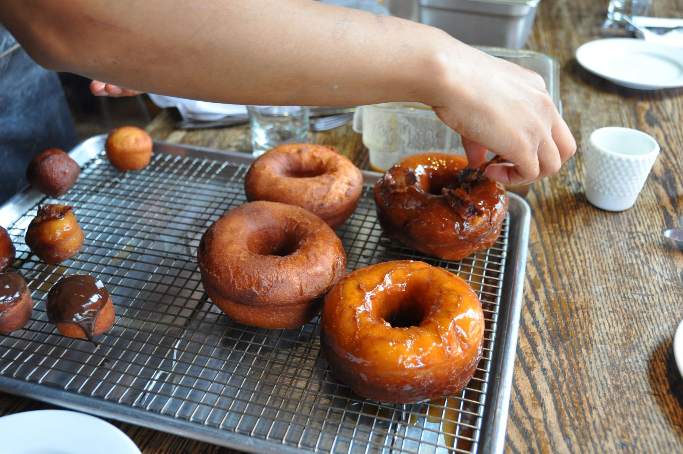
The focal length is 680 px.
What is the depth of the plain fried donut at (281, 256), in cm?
43.6
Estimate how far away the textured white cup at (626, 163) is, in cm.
54.1
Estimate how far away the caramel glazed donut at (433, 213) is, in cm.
48.3
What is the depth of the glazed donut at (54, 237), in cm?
48.5
